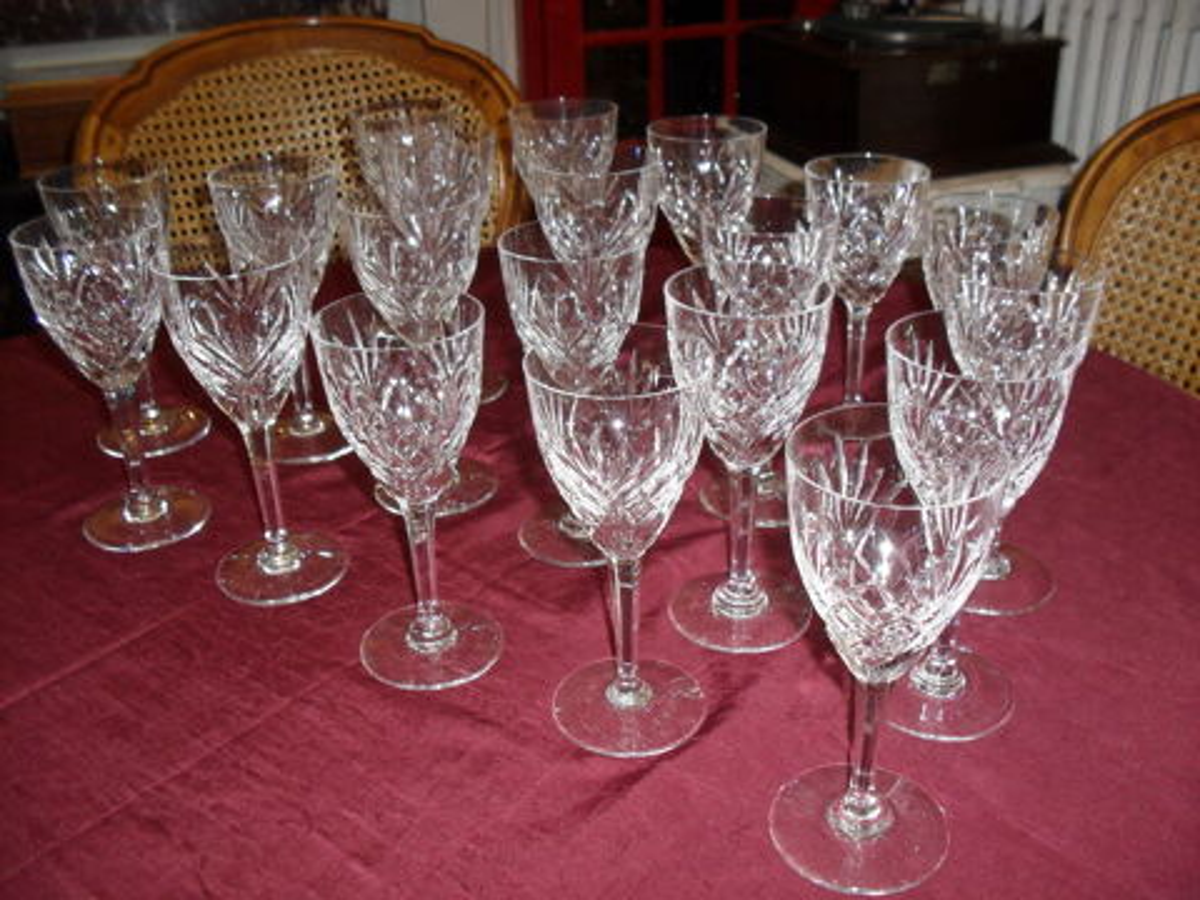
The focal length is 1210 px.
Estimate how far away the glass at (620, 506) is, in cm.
52.9
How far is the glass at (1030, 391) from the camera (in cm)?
62.2
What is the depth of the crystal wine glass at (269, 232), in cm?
79.6
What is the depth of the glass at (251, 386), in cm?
64.5
